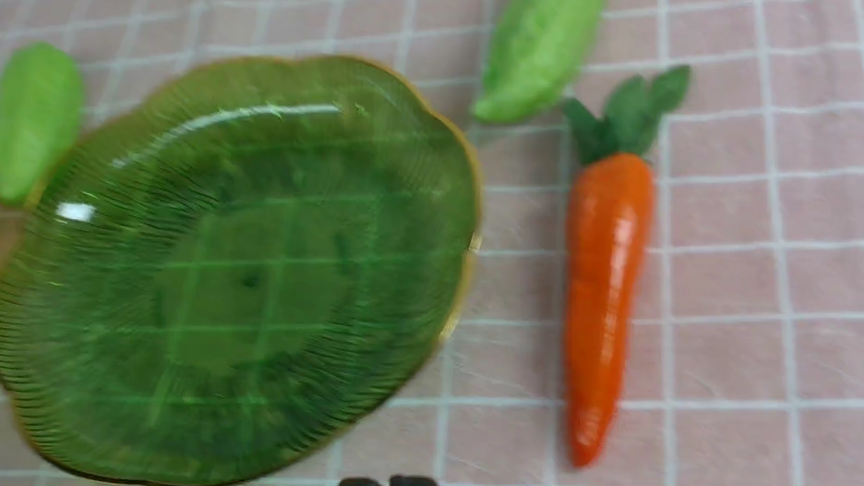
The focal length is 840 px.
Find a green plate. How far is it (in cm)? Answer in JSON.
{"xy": [232, 285], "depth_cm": 40.8}
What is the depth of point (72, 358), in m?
0.403
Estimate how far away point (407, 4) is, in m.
0.463
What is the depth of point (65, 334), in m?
0.411
